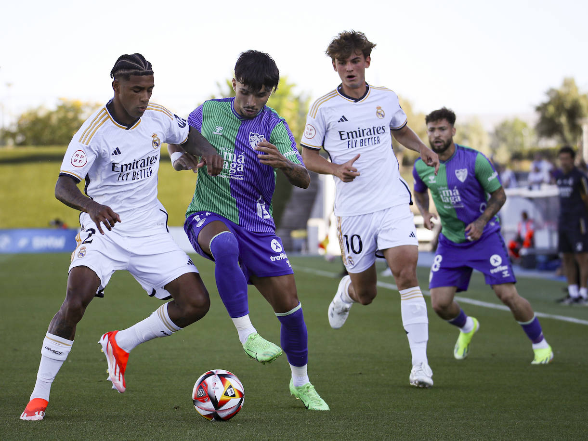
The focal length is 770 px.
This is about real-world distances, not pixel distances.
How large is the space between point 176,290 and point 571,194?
9571 mm

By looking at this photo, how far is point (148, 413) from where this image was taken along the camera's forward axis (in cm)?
474

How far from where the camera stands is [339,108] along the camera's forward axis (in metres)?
6.19

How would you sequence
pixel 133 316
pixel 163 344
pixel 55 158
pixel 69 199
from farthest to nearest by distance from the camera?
pixel 55 158, pixel 133 316, pixel 163 344, pixel 69 199

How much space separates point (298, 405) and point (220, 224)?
51.7 inches

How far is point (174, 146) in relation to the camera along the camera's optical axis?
17.7ft

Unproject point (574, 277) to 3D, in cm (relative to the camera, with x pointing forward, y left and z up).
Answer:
(1290, -468, -95)

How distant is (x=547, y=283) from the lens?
56.0ft

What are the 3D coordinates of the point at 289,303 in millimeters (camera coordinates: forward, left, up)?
(5086, 32, -548)

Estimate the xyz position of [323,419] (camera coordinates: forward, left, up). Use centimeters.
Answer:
(464, -18, -120)

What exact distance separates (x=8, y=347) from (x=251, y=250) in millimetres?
3726

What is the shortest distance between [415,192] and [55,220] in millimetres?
37822

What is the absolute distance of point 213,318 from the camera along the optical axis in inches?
416

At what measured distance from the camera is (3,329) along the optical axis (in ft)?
29.7

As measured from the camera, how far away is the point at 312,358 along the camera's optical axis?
723 cm

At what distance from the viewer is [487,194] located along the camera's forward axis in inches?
295

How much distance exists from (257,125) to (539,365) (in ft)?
11.7

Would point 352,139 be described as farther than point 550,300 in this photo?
No

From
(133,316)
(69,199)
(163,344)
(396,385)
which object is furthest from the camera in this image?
(133,316)

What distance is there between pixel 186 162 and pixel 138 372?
2.03 m

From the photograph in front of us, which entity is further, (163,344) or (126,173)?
(163,344)

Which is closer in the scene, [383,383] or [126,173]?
[126,173]

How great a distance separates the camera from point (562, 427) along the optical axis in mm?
4476
